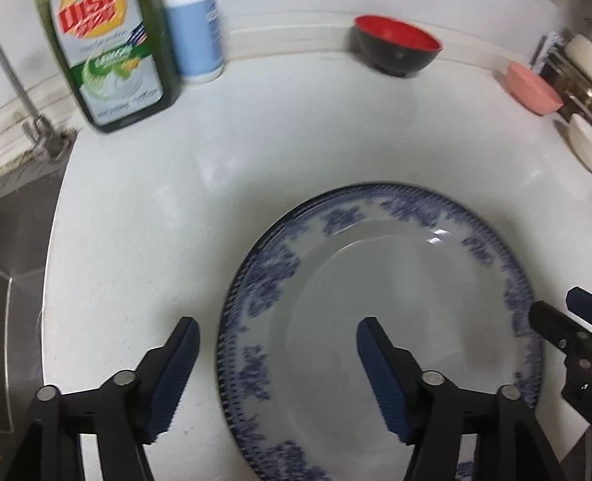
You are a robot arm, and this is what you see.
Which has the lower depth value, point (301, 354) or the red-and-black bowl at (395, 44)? Going with point (301, 354).
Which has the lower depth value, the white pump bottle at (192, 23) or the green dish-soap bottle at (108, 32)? Going with the green dish-soap bottle.
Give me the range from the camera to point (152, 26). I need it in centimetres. It's 18.7 cm away.
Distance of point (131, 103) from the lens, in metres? Estimated at 0.235 m.
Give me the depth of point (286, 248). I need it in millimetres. 168 mm from the camera.
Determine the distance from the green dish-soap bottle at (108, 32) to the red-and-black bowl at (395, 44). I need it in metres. Estimated: 0.298 m.
